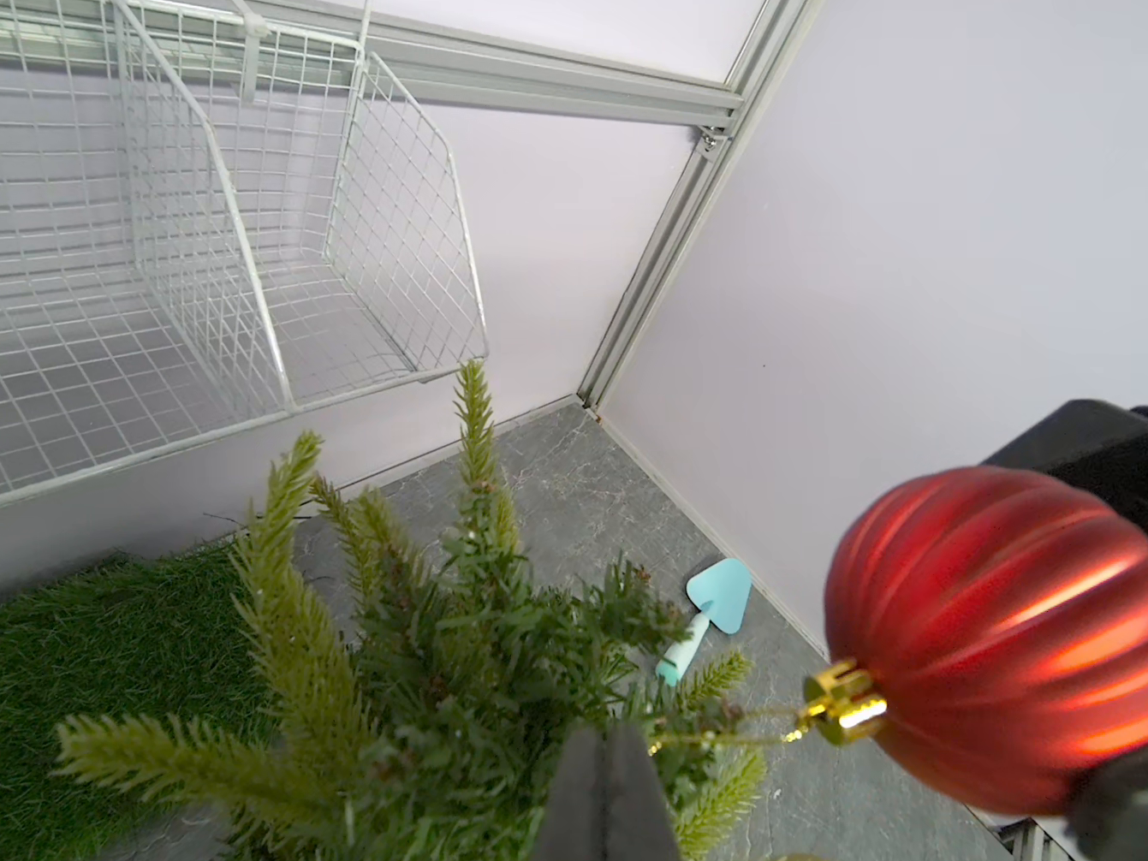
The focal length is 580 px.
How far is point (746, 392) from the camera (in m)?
0.711
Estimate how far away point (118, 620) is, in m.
0.392
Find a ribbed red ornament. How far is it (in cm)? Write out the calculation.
Position in the image: (1008, 608)
Opposite edges: (884, 719), (1140, 530)
Size in the image = √((1140 − 884)² + (719 − 530)²) = 318 px
True size ≈ 4.8 cm
Distance from the camera = focal length × true size ÷ size in the image = 580 × 4.8 ÷ 318 = 8.8 cm
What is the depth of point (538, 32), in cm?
40.4
